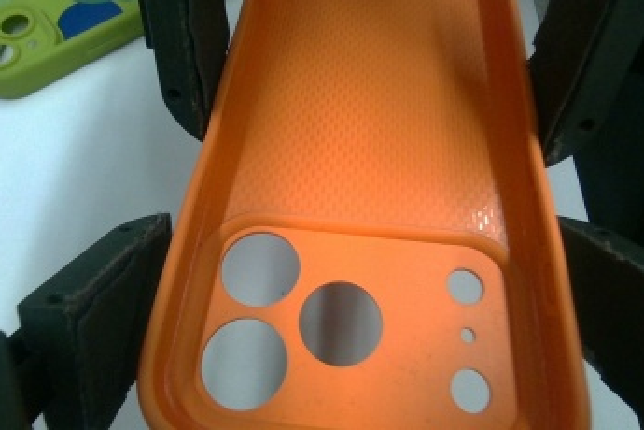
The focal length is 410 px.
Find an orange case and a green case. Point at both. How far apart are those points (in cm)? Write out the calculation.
Orange case: at (363, 214), depth ≈ 9.1 cm
Green case: at (15, 28), depth ≈ 18.8 cm
Offset across the image ≈ 17.4 cm
Depth offset = 18.8 − 9.1 = 9.7 cm
Straight-line distance = √(offset across the image² + depth offset²) = √(17.4² + 9.7²) = 19.9 cm
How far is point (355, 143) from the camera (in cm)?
9.9
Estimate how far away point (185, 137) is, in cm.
18.0
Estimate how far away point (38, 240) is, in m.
0.160
